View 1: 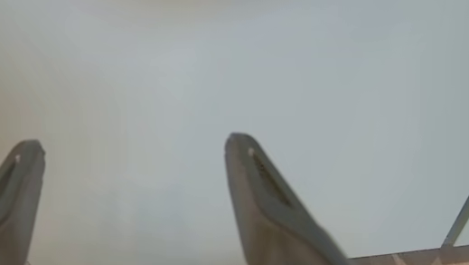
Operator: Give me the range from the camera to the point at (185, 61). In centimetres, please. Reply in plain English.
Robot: 27.3 cm from the camera.
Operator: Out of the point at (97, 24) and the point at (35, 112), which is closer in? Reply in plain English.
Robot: Closer: the point at (97, 24)
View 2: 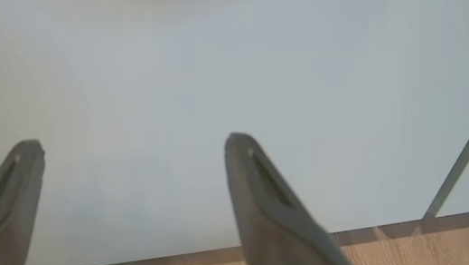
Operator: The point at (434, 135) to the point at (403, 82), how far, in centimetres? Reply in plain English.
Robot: I get 8.0 cm.
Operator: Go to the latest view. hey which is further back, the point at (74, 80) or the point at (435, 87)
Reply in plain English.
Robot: My answer is the point at (435, 87).
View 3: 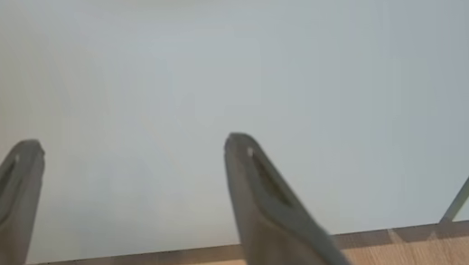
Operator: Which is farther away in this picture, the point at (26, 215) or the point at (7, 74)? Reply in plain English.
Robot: The point at (7, 74) is more distant.
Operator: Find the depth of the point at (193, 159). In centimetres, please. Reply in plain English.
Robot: I'd say 33.7 cm.
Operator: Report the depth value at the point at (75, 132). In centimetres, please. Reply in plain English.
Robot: 28.8 cm, roughly.
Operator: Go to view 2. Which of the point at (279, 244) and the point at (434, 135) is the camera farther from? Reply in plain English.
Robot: The point at (434, 135) sits farther back.
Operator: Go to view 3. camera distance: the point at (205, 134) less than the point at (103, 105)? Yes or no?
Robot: No
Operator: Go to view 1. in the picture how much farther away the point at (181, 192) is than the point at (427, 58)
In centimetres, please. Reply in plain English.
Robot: 5.9 cm more distance.
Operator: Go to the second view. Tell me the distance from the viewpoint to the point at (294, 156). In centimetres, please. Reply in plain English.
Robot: The camera is 35.2 cm from the point at (294, 156).
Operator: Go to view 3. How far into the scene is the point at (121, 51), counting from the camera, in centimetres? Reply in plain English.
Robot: I'd say 24.2 cm.
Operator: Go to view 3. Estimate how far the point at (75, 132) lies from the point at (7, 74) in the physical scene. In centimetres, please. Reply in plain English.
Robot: About 6.5 cm, straight-line.
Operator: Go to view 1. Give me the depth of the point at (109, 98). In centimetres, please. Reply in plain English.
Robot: The depth is 28.2 cm.
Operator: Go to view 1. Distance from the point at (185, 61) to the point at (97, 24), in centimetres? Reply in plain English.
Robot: About 6.0 cm apart.
